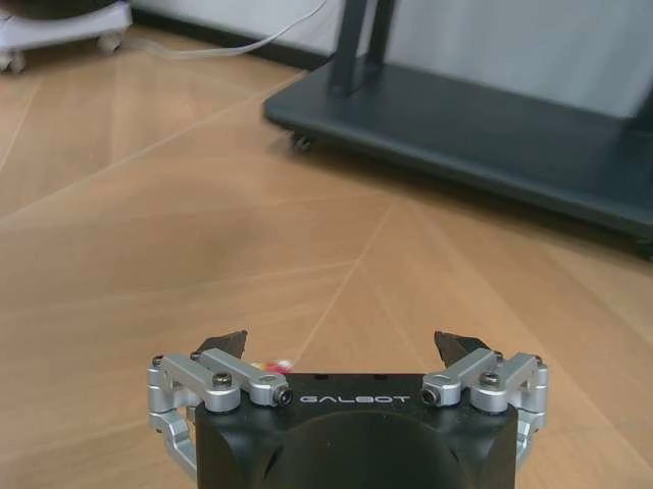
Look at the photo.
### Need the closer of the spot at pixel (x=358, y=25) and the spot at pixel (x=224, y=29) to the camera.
Pretty sure it's the spot at pixel (x=358, y=25).

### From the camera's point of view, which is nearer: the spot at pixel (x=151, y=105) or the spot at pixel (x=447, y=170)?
The spot at pixel (x=447, y=170) sits closer.

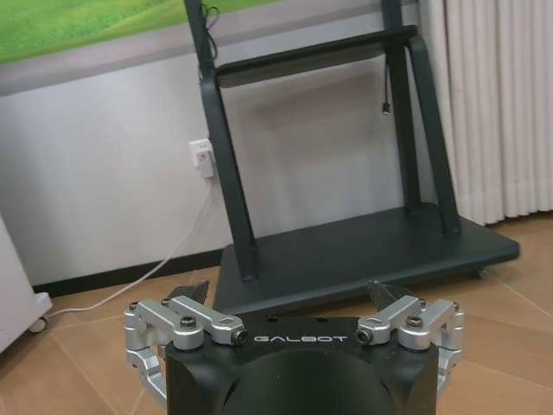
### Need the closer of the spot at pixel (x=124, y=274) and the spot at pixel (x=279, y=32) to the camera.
Pretty sure it's the spot at pixel (x=279, y=32).

